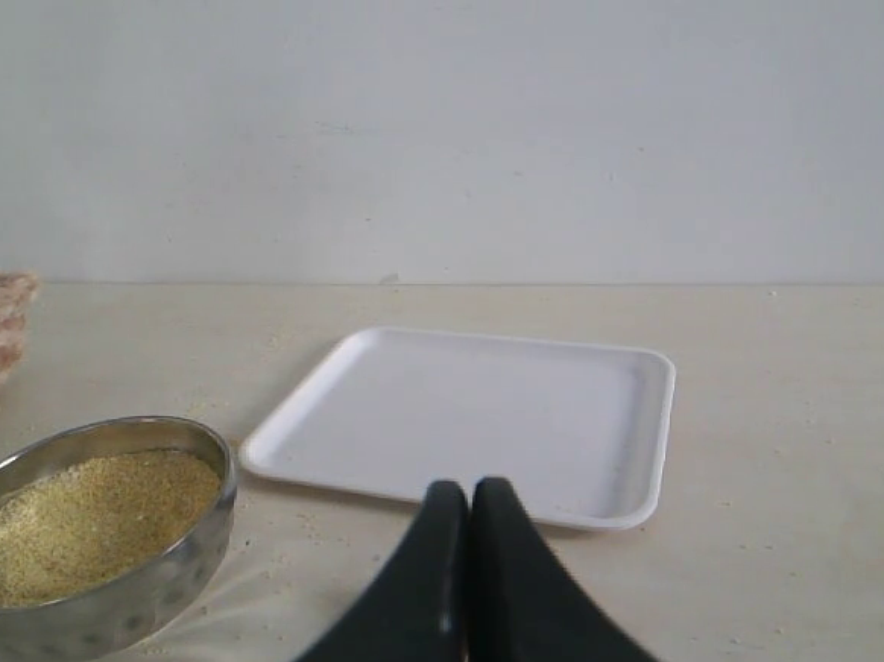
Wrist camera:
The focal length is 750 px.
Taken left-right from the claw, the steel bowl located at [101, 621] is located 15.4 centimetres left.
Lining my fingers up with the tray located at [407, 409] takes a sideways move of 4.2 centimetres left.
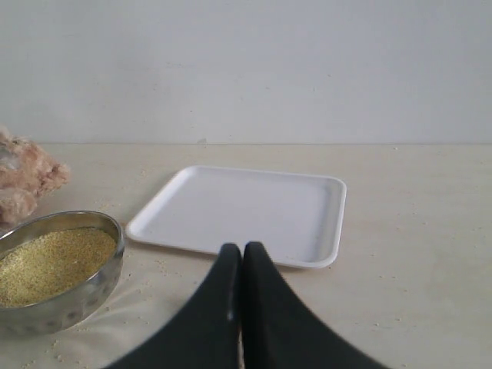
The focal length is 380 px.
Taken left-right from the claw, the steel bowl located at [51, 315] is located 15.6 centimetres left.
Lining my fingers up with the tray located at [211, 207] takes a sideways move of 4.2 centimetres left.
